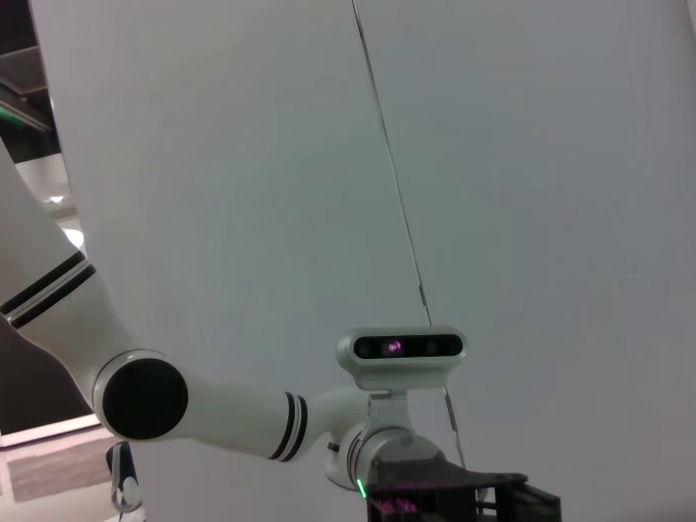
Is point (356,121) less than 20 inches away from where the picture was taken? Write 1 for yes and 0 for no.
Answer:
0
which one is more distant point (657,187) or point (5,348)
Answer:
Point (5,348)
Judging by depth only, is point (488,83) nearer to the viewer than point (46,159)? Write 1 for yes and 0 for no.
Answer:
1
